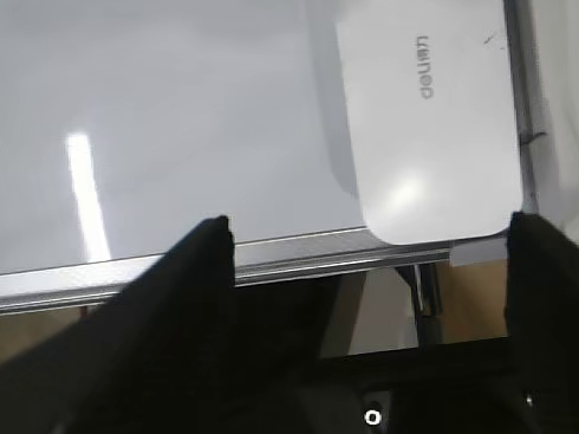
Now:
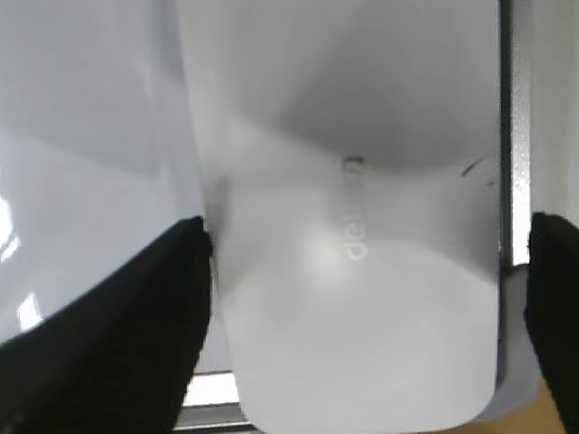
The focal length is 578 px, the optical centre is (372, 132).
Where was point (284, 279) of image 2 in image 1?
[387, 115]
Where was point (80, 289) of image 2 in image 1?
[263, 168]
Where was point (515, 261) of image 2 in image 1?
[535, 130]
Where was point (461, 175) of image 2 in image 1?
[484, 43]
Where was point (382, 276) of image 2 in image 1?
[443, 109]
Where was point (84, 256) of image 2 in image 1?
[266, 145]
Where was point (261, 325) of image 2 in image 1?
[375, 147]
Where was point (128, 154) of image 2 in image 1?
[293, 78]
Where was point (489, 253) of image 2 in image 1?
[506, 92]
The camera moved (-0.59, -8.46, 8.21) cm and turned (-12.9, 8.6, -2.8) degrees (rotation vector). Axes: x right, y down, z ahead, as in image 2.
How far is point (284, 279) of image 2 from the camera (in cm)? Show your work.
Same point in image 1: (387, 115)
Lens distortion: small
Without the rotation = (387, 115) rotated by (12.9, -8.6, 2.8) degrees = (303, -21)
Shift in y = -21 - 279 = -300 px
Pixels from centre = -21 - 132 = -153 px
Depth = (focal length * move down - pixels from centre * move ahead) / shift = (578 * (-8.46) - (-153) * 8.21) / (-300) = (-4889.88 - (-1256.13)) / (-300) = -3633.75 / (-300) = 12.1 cm
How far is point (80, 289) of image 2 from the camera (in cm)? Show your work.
Same point in image 1: (263, 168)
Lens distortion: small
Without the rotation = (263, 168) rotated by (12.9, -8.6, 2.8) degrees = (169, 28)
Shift in y = 28 - 289 = -261 px
Pixels from centre = 28 - 132 = -104 px
Depth = (focal length * move down - pixels from centre * move ahead) / shift = (578 * (-8.46) - (-104) * 8.21) / (-261) = (-4889.88 - (-853.84)) / (-261) = -4036.04 / (-261) = 15.5 cm
